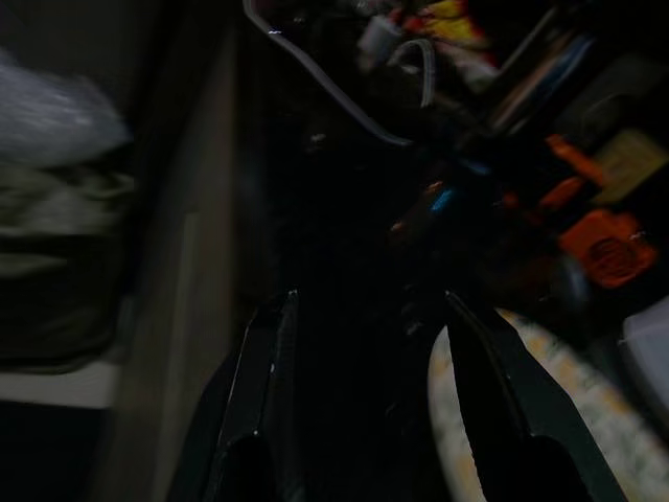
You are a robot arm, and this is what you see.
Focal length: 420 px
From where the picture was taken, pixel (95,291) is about 0.850 meters away.
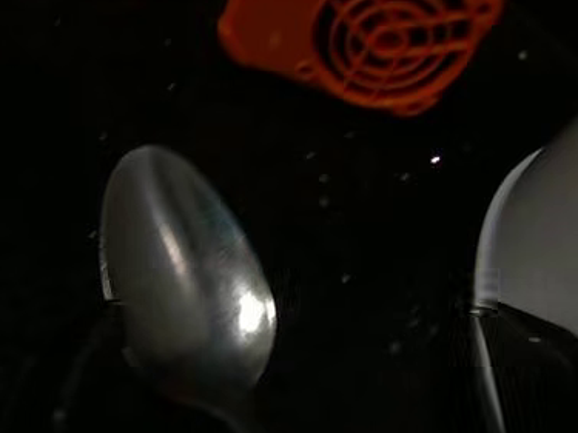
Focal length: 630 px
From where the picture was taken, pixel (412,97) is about 0.218 meters away.
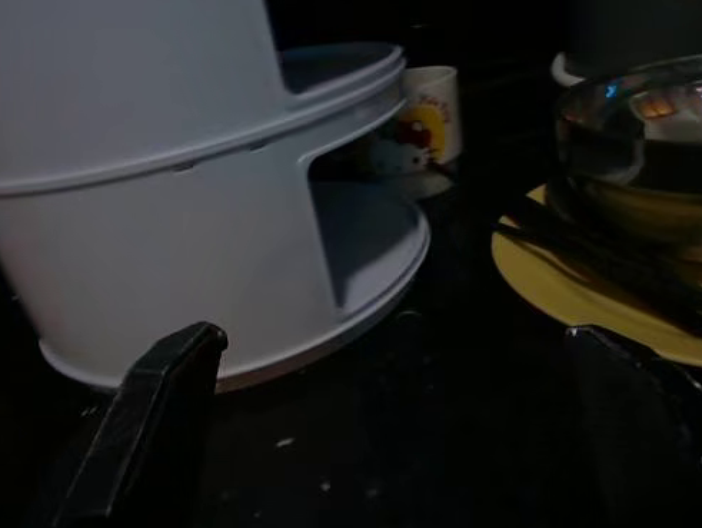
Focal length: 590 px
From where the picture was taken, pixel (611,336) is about 0.095 meters away.
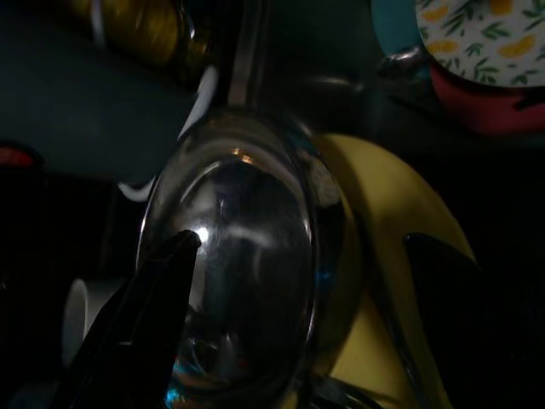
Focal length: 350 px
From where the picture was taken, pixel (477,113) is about 0.281 meters away.
